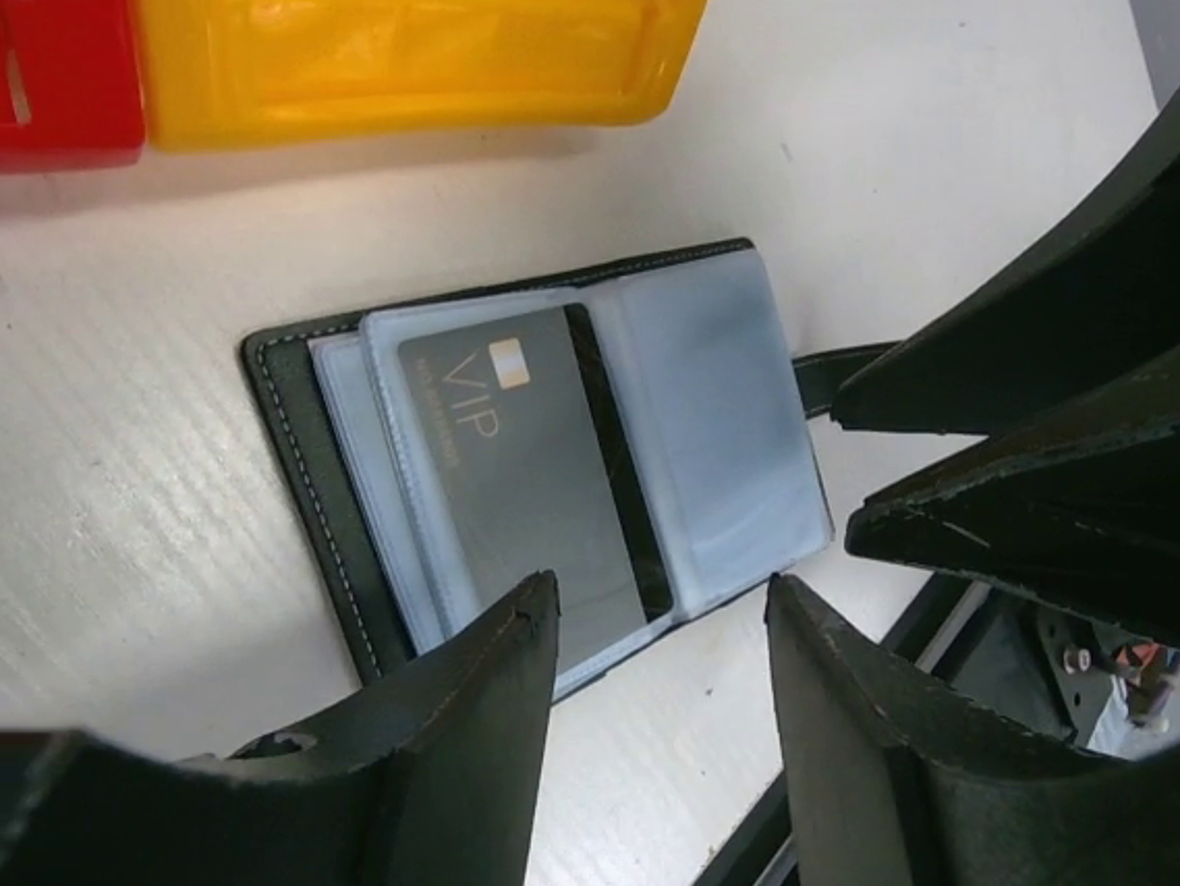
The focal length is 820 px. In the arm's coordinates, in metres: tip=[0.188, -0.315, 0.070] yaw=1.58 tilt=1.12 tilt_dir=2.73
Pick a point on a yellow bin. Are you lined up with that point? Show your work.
Yellow bin: at (245, 63)
Spot straight below the gripper: (493, 583)
Gap right in the image ≈ -0.068 m
Gap up in the image ≈ 0.085 m
Image right, in the arm's axes = (cos(yaw), sin(yaw)) = (cos(1.58), sin(1.58)) = (-0.009, 1.000)
Image up, in the arm's axes = (-sin(yaw), cos(yaw)) = (-1.000, -0.009)
Move = gap right × image right + gap up × image up = -0.068 × (-0.009, 1.000) + 0.085 × (-1.000, -0.009) = (-0.084, -0.069) m
New position = tip + move = (0.188, -0.315) + (-0.084, -0.069) = (0.104, -0.384) m
Distance to move = √((-0.084)² + (-0.069)²) = 0.109 m
Lined up (within 0.02 m)? 0.109 ≥ 0.02, so no
